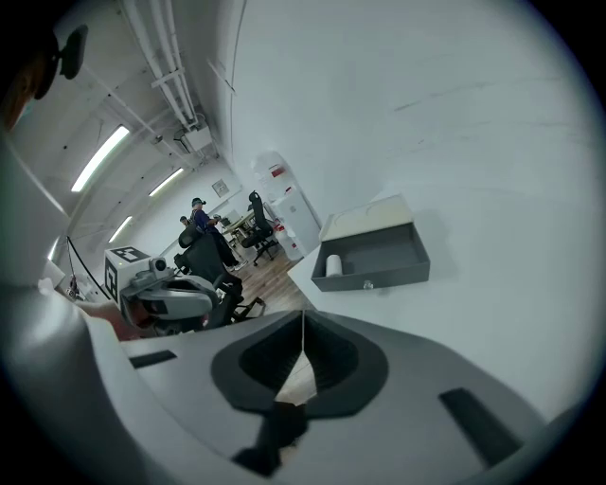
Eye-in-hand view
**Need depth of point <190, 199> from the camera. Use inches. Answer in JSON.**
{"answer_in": 146.3}

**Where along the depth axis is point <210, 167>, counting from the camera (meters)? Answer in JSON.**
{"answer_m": 3.772}

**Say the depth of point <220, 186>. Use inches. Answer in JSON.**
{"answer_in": 160.3}

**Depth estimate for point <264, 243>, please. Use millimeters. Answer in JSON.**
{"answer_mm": 2482}

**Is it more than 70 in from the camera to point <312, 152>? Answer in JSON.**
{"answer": false}

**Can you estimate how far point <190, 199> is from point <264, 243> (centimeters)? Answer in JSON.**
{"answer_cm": 342.2}

